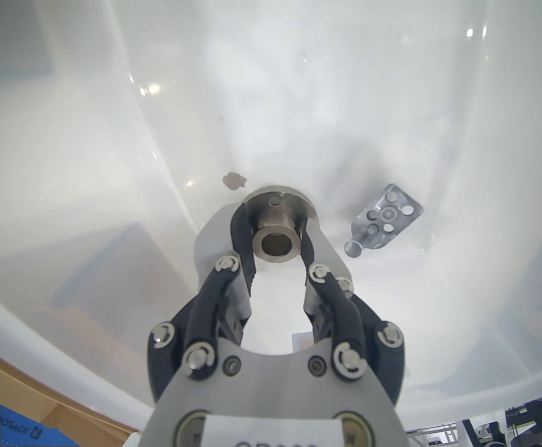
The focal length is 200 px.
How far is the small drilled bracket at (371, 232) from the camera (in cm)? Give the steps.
True size ≈ 5.2 cm
Edges: (349, 255), (409, 195)
Size in pixels = √((409 − 349)² + (255 − 195)²) = 85 px
Depth = focal length × true size / size in pixels = 200 × 5.2 / 85 = 12.2 cm
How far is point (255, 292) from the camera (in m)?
0.18
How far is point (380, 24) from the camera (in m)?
0.08
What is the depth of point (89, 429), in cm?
27.3
